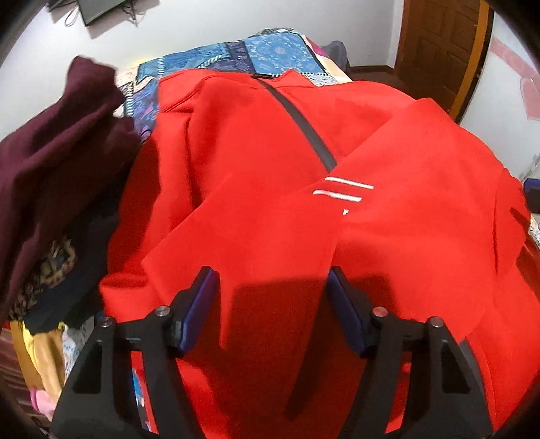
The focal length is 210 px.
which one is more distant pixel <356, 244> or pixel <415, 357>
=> That would be pixel <356, 244>.
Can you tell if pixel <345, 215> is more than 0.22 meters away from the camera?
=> no
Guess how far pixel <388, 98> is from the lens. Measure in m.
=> Maybe 0.165 meters.
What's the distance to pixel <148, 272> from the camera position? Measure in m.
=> Around 0.120 meters.
